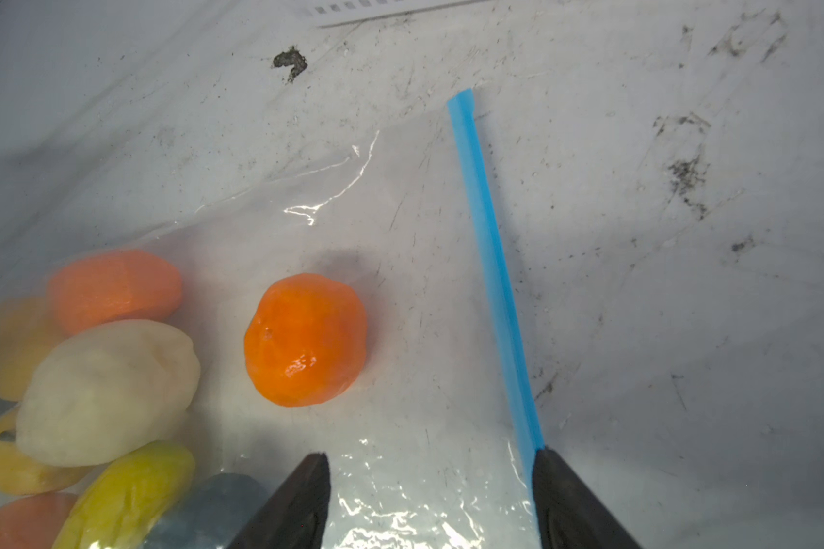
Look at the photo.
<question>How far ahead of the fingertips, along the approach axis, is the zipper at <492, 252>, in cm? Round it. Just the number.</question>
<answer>9</answer>
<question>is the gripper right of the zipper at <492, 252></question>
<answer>No</answer>
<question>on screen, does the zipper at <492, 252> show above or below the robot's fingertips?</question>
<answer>Above</answer>
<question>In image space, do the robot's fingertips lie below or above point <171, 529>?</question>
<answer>Above</answer>
